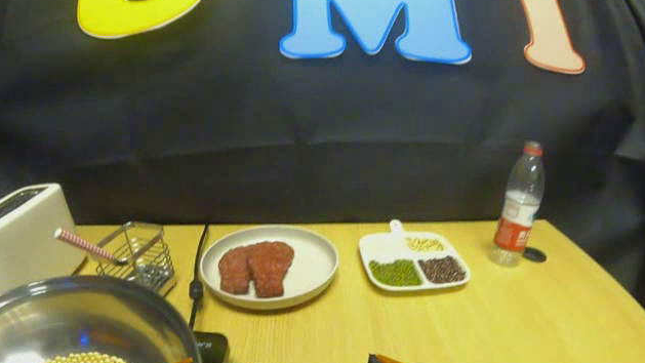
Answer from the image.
### Give me the depth of point [312, 116]. A rough figure will do. Spell it out.
fifty-eight centimetres

### If I'm looking through this camera, how far away is point [183, 151]? A rough figure will do. Spell it out.
fifty-eight centimetres

### Would you say point [465, 58] is behind point [190, 268], depth-wise, from the camera's view? Reply YES or NO.
YES

### What's the z-distance of point [523, 222] from the camera? A rough figure will do. Spell it out.
forty-six centimetres

### I'd like the distance from the camera to point [397, 297]. A rough figure will do. Spell it out.
forty-two centimetres

